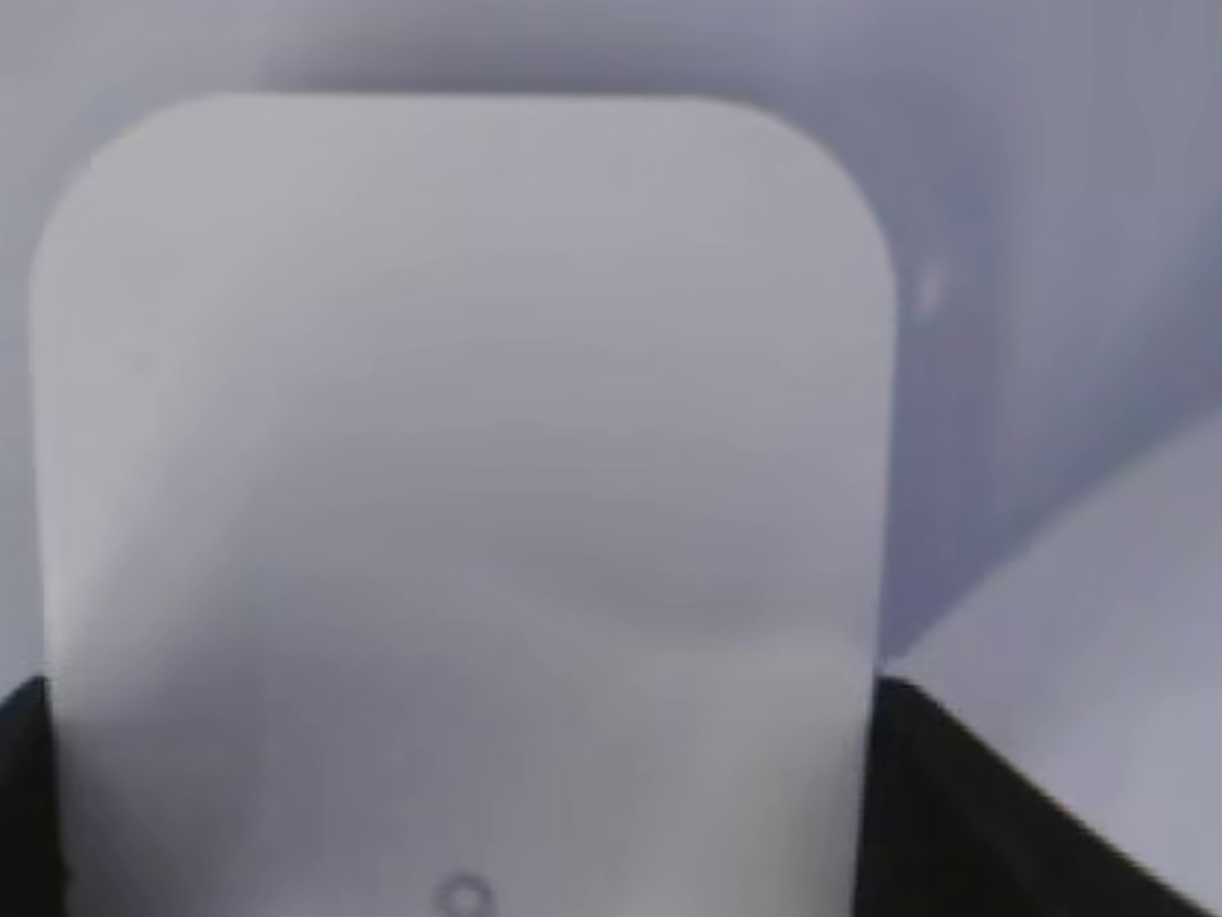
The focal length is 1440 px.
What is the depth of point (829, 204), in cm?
10.4
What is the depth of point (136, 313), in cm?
10.4
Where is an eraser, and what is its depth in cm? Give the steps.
Location: (459, 457)
Opposite edges: (45, 656), (873, 656)
Span in pixels = 873 - 45 = 828 px
Real span ≈ 6.3 cm
Depth = focal length × real span / span in pixels = 1440 × 6.3 / 828 = 11.0 cm
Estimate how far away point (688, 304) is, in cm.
10.5
